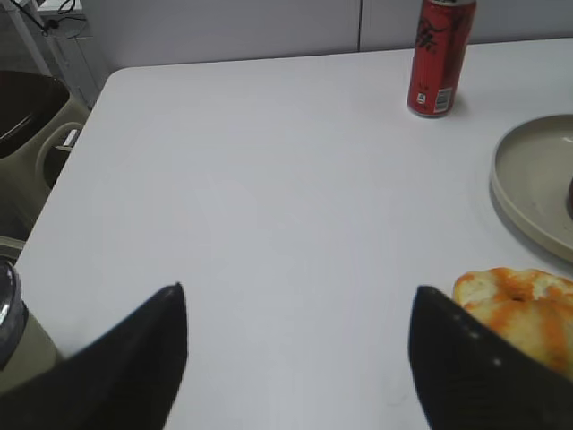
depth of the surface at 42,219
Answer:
roughly 46.6 centimeters
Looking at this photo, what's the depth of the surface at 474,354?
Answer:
roughly 8.5 centimeters
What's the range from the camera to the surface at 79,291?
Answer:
roughly 40.3 centimeters
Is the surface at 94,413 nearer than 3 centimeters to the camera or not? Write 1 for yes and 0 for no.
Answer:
0
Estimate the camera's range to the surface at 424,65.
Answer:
roughly 49.1 centimeters
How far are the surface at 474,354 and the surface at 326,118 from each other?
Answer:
roughly 47.8 centimeters
